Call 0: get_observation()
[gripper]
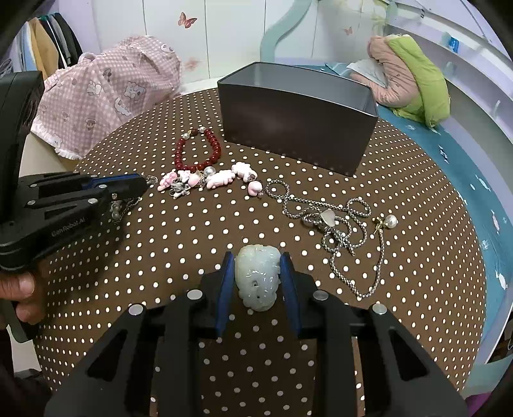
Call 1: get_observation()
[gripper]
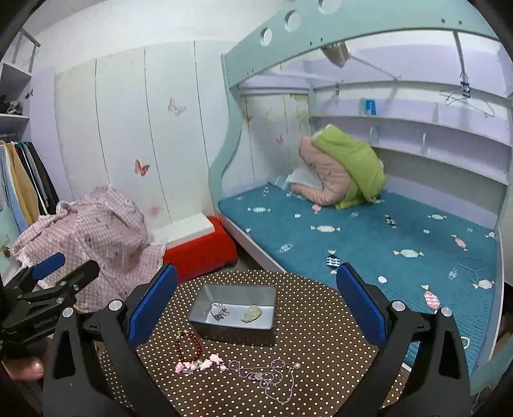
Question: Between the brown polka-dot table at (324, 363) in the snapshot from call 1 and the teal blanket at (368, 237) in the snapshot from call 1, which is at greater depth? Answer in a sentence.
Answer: The teal blanket, it's more distant.

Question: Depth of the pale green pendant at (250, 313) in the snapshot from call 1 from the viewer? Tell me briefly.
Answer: Somewhere near 34.8 centimeters.

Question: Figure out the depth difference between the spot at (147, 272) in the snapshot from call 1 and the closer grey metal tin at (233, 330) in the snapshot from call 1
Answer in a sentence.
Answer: The gap is 81.6 centimeters.

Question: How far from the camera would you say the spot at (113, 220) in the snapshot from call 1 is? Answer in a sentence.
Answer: It's 91.2 centimeters away.

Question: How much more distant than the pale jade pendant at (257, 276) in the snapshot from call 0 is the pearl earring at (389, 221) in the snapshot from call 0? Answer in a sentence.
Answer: Depth difference is 3.1 centimeters.

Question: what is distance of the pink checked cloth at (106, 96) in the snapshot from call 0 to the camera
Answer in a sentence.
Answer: It's 46.2 centimeters away.

